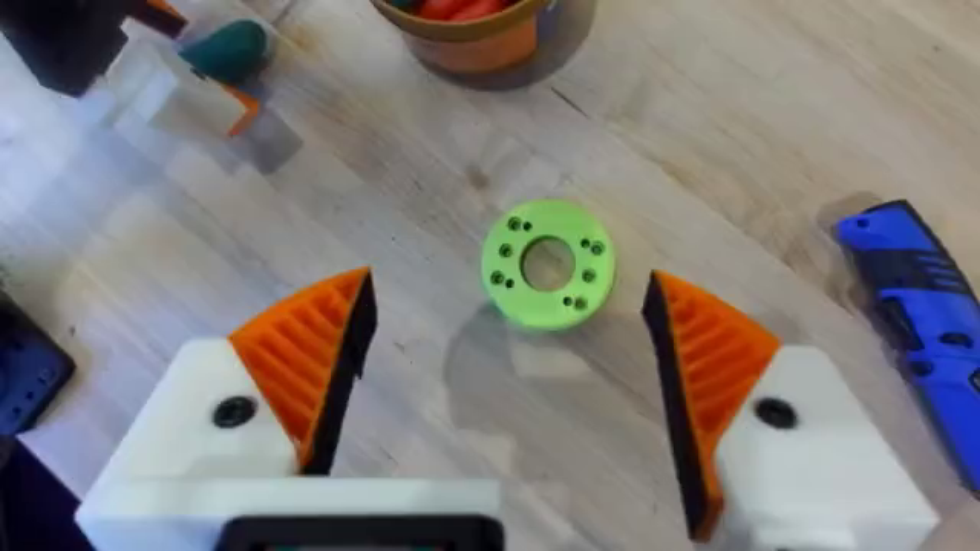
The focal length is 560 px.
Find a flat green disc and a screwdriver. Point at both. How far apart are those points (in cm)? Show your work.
Flat green disc: at (548, 264), depth ~ 38.8 cm
Screwdriver: at (917, 306), depth ~ 33.3 cm
Offset in the image plane ~ 21.6 cm
Depth offset = 38.8 - 33.3 = 5.5 cm
Straight-line distance = sqrt(offset in the image plane**2 + depth offset**2) = sqrt(21.6**2 + 5.5**2) = 22.3 cm
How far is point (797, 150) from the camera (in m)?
0.384
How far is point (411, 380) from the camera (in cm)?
39.4
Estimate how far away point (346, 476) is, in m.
0.392
